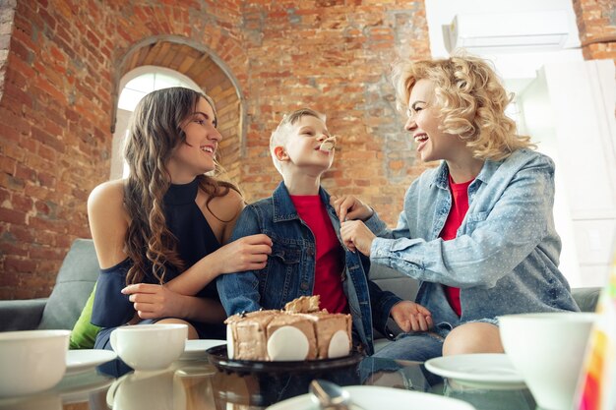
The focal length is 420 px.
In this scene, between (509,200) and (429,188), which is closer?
(509,200)

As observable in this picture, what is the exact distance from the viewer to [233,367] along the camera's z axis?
57cm

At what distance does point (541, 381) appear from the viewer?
42 centimetres

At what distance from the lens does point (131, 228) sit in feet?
4.56

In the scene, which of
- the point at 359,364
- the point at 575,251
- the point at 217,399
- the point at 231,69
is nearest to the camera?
the point at 217,399

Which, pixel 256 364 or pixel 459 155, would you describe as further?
pixel 459 155

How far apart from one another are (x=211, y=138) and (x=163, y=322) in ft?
2.45

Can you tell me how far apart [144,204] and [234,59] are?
284cm

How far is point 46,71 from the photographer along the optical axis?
2.52 meters

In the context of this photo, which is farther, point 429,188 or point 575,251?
point 575,251

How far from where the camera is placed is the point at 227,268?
1.26 metres

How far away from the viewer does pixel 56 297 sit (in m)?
2.01

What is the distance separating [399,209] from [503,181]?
253cm

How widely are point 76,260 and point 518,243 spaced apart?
80.2 inches

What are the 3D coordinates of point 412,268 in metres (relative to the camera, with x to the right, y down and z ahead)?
(0.28, 0.17, 1.12)

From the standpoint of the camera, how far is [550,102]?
3539mm

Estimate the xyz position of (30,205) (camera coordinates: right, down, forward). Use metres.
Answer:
(-1.58, 0.01, 2.37)

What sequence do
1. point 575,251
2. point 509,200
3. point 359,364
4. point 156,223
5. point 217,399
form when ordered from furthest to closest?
point 575,251, point 156,223, point 509,200, point 359,364, point 217,399

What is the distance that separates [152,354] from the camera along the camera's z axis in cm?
64

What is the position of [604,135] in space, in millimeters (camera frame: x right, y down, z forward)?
(2463, -580, 3451)

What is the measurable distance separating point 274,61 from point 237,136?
0.80 meters

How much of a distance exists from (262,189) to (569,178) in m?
2.57

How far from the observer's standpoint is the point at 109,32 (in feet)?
10.6
